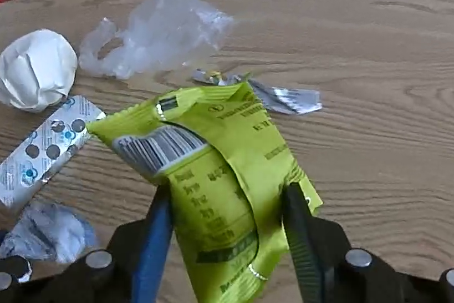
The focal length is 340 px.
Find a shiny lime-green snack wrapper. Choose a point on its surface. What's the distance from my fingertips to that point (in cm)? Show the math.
Where the fingertips would meet: pixel (231, 205), depth ~ 12.9 cm
Shiny lime-green snack wrapper: pixel (210, 142), depth ~ 11.8 cm
Forward = object depth - fingertip depth = 11.8 - 12.9 = -1.1 cm
Right of the fingertips ~ -0.8 cm
Down from the fingertips ~ -2.6 cm
Distance = sqrt(forward**2 + right**2 + down**2) = sqrt((-1.1)**2 + (-0.8)**2 + (-2.6)**2) = 2.9 cm
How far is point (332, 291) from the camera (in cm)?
6.9
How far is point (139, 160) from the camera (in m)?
0.111
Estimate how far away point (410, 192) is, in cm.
19.9
